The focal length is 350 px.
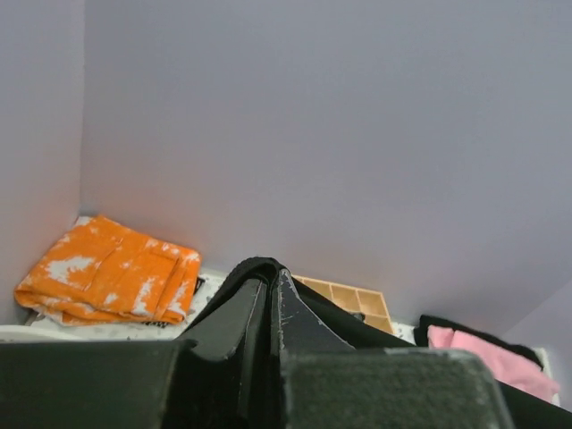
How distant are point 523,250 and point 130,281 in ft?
2.955

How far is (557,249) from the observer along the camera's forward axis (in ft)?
2.736

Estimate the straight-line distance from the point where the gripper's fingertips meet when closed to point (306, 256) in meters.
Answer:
0.722

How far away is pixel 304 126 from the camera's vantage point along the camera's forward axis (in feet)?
2.187

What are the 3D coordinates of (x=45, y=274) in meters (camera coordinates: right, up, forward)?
(-0.459, -0.107, 0.641)

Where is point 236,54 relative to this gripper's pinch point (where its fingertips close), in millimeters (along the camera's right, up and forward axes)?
(-87, 304, 444)

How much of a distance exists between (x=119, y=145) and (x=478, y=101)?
695 mm

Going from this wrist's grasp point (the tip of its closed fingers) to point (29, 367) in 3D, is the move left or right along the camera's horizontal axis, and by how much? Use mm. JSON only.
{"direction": "left", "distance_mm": 16}

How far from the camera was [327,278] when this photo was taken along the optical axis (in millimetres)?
910

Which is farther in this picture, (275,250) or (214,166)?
(275,250)

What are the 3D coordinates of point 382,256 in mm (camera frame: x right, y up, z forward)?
(226, -98, 864)

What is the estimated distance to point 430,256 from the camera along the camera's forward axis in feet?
2.816

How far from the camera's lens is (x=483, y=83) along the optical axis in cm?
61.5

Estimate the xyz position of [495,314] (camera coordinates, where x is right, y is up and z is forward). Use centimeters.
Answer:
(57.9, -27.5, 98.0)

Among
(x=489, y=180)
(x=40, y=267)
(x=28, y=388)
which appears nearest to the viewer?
(x=28, y=388)

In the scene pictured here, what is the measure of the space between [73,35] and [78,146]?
21.4 centimetres

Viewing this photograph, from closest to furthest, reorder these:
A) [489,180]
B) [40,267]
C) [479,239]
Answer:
[40,267], [489,180], [479,239]

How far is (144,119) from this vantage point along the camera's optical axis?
0.662m

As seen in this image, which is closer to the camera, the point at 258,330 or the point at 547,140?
the point at 258,330

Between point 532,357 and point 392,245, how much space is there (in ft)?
1.482

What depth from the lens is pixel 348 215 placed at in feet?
2.594

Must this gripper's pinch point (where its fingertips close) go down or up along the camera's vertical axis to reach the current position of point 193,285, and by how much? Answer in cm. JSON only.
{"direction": "down", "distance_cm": 12.8}

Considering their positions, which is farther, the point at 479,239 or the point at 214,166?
the point at 479,239

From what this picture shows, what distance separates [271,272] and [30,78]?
54.2cm

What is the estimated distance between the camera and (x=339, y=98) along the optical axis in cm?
63.5

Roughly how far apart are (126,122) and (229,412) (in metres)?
0.715

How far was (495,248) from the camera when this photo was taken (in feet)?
2.756
